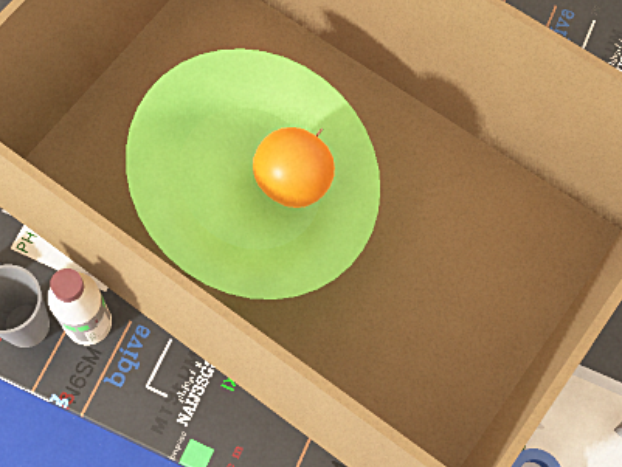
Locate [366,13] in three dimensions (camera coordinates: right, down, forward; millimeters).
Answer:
(59, -237, 1034)

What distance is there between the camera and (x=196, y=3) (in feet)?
3.735

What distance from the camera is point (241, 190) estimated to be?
0.937 m

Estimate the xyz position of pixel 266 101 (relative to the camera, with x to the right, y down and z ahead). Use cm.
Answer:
(-4.7, -13.5, 97.5)

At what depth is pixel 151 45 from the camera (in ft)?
3.654

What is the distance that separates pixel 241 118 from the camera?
3.156 ft

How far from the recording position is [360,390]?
979 millimetres

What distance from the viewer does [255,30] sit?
44.48 inches

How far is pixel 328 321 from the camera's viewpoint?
100.3cm

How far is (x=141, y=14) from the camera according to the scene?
1097 mm

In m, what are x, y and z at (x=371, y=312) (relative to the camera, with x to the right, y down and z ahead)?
(0.064, 0.085, 1.010)

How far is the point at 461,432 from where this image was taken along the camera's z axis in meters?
0.970
